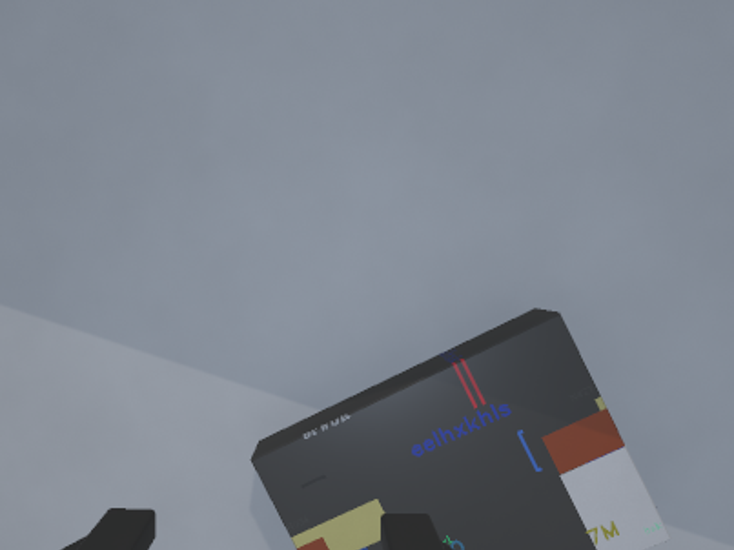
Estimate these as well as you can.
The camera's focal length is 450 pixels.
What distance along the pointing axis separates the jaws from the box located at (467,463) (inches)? 3.2 inches.
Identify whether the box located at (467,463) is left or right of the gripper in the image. Right, I think.
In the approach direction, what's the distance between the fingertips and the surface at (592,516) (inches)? 3.1 inches forward.
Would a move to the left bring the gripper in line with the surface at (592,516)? No
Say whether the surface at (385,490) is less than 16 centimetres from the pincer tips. Yes
